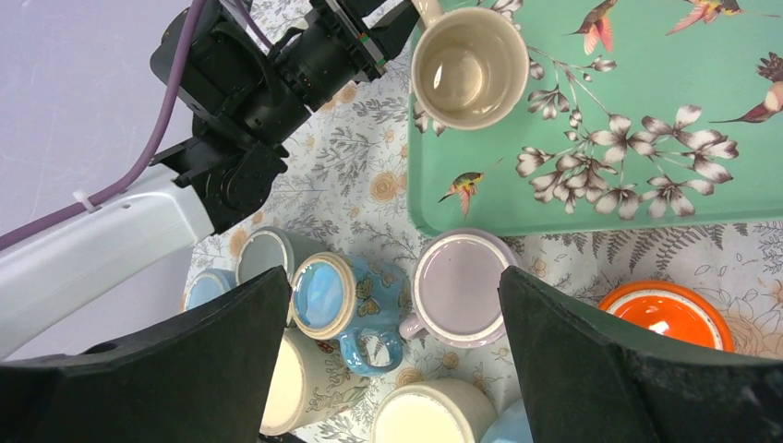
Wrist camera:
- With pixel columns counted from the left edge, is the tray at (634, 99)'s column minus the centre column negative or positive?
= positive
- If someone said the camera shows the lilac mug at (465, 258) on the gripper's left, would you disagree or agree?
= disagree
- If a conveyor moved the lilac mug at (465, 258) sideways until it reached the gripper, would it carry the lilac mug at (465, 258) left or right in the camera image?
= left
